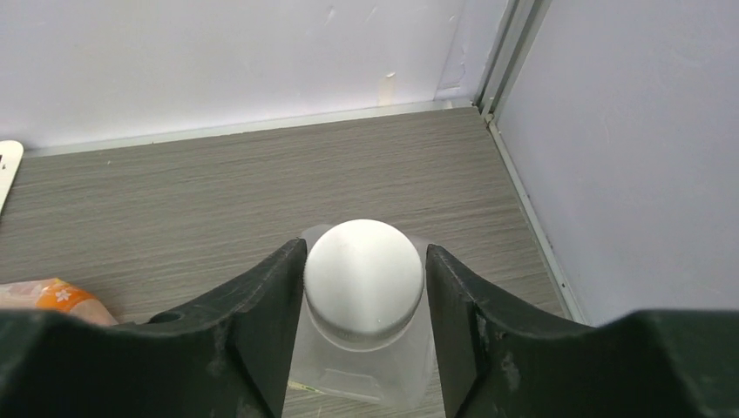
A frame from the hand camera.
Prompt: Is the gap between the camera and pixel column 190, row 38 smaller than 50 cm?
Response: yes

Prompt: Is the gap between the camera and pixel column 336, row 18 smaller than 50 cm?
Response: yes

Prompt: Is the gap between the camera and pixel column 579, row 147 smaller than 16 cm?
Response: no

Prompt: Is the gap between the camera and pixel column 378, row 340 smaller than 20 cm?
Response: yes

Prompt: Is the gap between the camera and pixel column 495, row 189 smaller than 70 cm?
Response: yes

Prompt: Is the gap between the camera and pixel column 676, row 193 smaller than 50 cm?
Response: yes

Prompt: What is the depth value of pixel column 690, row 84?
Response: approximately 23.7 cm

